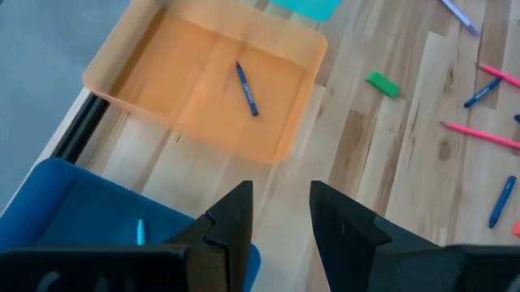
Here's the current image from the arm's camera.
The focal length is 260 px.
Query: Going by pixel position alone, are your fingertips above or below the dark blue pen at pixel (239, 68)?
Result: below
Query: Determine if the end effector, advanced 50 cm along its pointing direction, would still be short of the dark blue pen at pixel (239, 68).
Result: no
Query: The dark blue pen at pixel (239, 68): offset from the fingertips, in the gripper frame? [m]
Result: left 0.045 m; up 0.034 m; forward 0.312 m
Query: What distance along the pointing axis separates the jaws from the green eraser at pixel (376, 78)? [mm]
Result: 322 mm
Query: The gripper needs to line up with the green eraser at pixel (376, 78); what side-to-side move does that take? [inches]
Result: right 6.5 in
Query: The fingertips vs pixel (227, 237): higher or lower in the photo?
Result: higher
